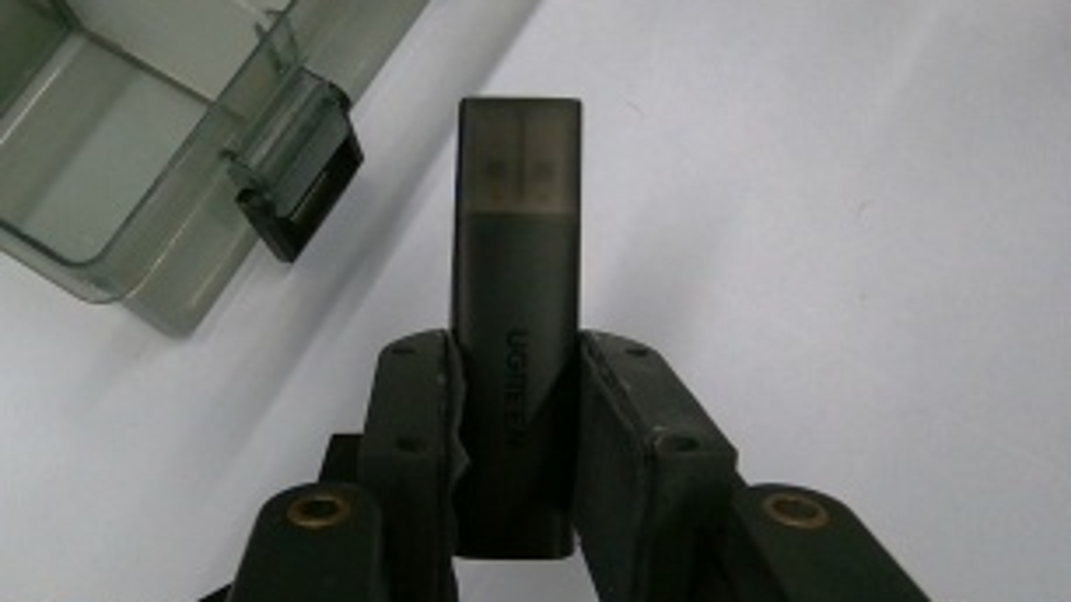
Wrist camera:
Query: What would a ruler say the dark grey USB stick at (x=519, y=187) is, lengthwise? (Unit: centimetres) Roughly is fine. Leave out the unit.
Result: 6
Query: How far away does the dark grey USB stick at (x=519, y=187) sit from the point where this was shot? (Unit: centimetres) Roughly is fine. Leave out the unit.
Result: 9
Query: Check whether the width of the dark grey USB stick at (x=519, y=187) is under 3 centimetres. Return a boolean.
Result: True
